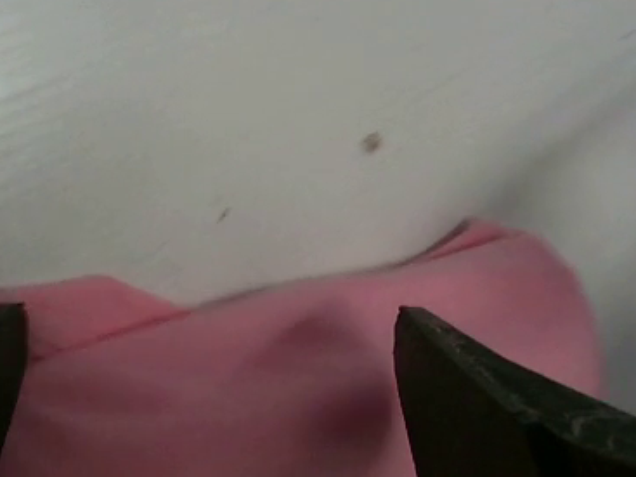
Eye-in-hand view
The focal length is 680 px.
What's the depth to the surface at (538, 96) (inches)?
10.1 inches
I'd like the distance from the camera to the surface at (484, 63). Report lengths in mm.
239 millimeters
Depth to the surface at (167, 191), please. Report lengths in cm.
16.7 centimeters
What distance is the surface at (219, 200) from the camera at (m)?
0.177 meters
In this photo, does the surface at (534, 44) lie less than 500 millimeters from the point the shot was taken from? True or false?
True
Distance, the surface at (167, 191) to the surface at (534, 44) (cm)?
15.5 centimeters
